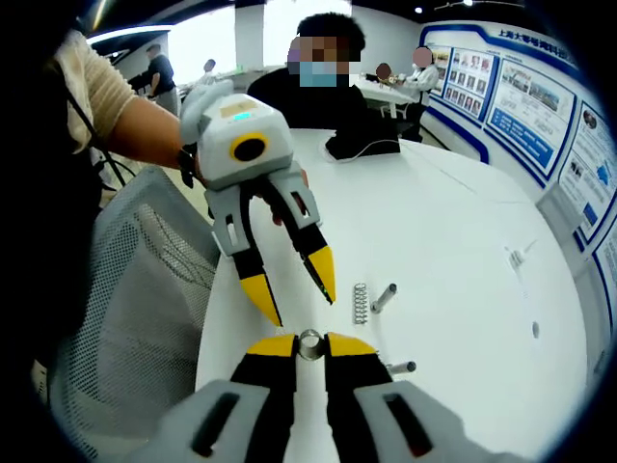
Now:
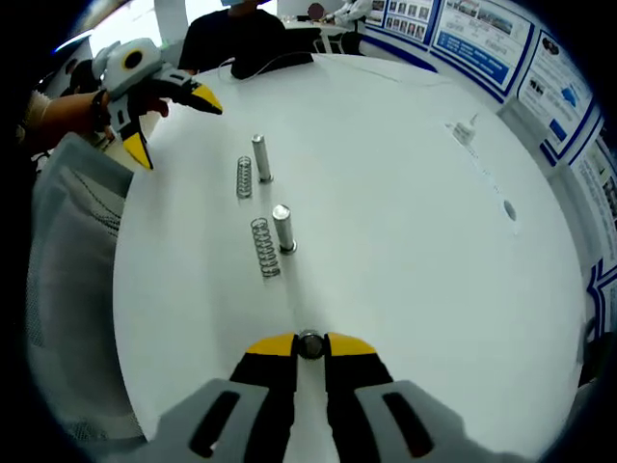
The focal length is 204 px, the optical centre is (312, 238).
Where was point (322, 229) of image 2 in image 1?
[413, 357]
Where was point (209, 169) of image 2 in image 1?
hidden
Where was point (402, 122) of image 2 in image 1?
[475, 249]
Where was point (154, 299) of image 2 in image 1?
hidden
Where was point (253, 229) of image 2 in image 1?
hidden
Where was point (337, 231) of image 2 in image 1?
[422, 359]
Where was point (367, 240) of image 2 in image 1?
[439, 367]
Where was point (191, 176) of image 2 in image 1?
[302, 278]
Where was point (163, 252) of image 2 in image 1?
hidden
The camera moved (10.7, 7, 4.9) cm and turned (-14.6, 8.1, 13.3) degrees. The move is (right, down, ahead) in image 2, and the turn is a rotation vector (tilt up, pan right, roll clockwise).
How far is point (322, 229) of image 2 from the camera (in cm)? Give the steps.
Match in image 1: (413, 357)
Lens distortion: too large to triangulate
Depth by eye ≈ 18.9 cm
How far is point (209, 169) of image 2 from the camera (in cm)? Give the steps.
Match in image 1: hidden, so can't triangulate
Depth by eye ≈ 21.9 cm
